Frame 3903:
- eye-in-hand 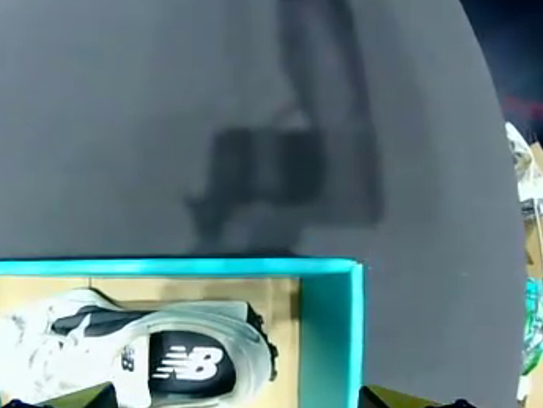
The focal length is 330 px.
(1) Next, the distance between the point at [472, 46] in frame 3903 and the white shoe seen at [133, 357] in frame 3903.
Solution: 63.3 centimetres
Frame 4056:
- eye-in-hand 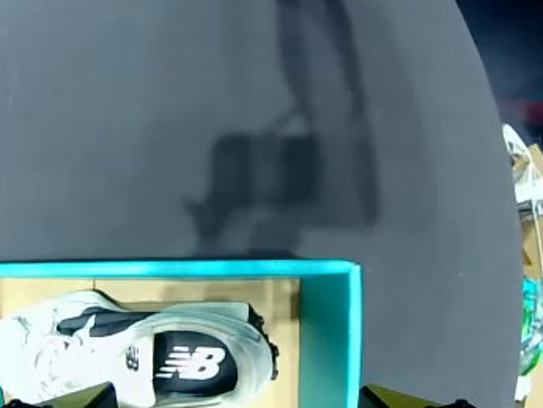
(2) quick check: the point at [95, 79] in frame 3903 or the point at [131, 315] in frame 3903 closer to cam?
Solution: The point at [131, 315] in frame 3903
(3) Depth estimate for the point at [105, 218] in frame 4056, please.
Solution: 32.0 centimetres
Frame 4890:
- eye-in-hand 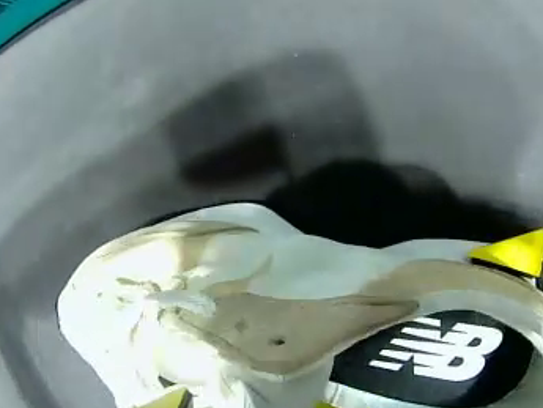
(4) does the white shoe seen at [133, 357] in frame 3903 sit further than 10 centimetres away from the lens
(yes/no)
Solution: Yes
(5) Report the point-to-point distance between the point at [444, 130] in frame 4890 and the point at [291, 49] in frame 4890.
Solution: 9.5 centimetres
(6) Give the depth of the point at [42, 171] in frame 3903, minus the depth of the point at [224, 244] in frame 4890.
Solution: 17.0 centimetres
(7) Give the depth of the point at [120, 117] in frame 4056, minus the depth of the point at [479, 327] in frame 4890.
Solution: 23.0 centimetres
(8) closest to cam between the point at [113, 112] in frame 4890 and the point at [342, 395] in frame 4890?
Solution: The point at [342, 395] in frame 4890
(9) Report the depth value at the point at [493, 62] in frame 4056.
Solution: 144.4 centimetres
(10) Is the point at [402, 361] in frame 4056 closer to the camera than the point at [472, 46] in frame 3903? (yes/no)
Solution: Yes
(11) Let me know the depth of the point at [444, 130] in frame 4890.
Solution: 15.8 centimetres
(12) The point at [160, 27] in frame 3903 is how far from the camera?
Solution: 36.8 centimetres
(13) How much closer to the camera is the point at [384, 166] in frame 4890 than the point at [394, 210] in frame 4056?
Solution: 19.7 centimetres
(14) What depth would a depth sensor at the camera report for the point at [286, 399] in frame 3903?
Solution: 29.5 centimetres
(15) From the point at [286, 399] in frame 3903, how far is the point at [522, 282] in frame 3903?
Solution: 36.9 centimetres
